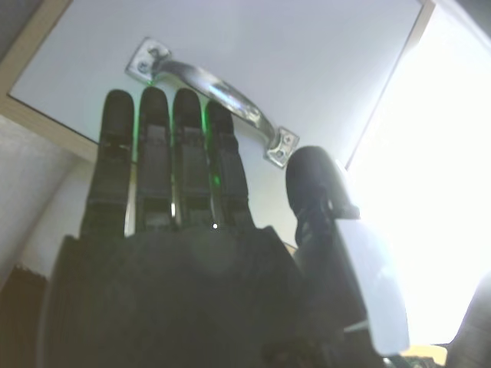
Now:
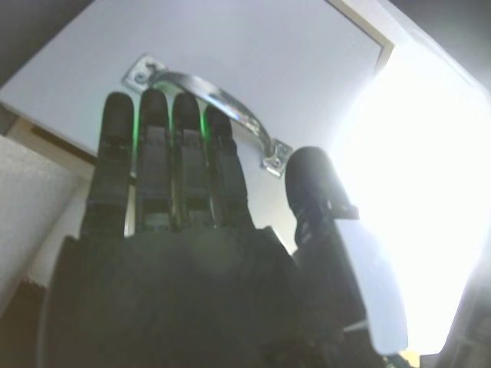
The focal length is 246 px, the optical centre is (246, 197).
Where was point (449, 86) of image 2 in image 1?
[478, 61]
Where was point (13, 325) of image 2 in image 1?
[10, 311]
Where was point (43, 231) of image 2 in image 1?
[34, 215]
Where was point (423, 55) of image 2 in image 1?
[452, 26]
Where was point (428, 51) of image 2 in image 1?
[458, 22]
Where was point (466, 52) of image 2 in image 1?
out of view
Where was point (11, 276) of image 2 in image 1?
[2, 263]
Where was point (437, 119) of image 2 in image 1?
[464, 98]
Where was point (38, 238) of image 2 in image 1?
[30, 222]
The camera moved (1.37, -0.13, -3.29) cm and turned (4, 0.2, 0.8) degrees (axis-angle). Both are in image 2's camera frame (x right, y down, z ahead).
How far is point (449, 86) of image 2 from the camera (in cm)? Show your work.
In image 1: (478, 61)
Lens distortion: too large to triangulate
Depth ≈ 48.1 cm
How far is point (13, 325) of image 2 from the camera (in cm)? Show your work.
In image 1: (10, 311)
Lens distortion: too large to triangulate
Depth ≈ 43.2 cm
